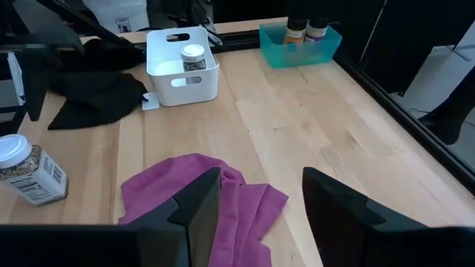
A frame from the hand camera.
Question: After flipping this image so top swaps with bottom, is the jar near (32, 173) on the right or left?
(1) left (2) right
Answer: 1

Question: If you cut the picture in two and binned the half without the jar, which half, right or left, did you bin?
(1) right (2) left
Answer: 1

